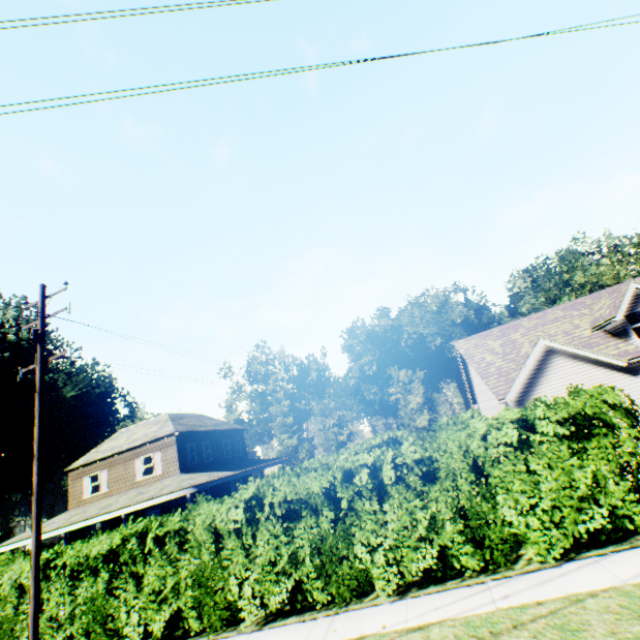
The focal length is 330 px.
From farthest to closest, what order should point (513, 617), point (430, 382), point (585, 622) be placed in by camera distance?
point (430, 382) → point (513, 617) → point (585, 622)

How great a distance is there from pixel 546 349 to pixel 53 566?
22.4 metres

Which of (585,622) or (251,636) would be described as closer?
(585,622)

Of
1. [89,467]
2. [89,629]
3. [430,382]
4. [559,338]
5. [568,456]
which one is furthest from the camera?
[430,382]

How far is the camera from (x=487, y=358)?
20.3 meters

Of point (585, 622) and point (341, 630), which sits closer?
point (585, 622)

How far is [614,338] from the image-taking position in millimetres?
17377

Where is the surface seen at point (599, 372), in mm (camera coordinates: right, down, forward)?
(13698, 2616, 16245)

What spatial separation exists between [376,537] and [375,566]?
0.59 metres

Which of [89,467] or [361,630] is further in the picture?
[89,467]

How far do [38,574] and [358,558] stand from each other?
8.82 meters

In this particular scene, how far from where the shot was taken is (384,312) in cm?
5975

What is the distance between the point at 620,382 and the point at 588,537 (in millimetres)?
12119

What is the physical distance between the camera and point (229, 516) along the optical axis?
371 inches

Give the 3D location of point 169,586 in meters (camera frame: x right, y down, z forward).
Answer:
(-4.21, 7.46, 9.28)

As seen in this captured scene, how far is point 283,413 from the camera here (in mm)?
71240

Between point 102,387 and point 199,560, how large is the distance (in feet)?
129

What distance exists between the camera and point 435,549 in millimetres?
7670

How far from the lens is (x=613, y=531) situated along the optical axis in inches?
287

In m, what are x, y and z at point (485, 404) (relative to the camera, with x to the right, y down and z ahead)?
(11.63, 5.99, 23.26)

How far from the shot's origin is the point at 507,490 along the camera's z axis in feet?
25.9

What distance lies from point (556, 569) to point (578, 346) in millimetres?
12770

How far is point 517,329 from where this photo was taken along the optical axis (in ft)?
71.1
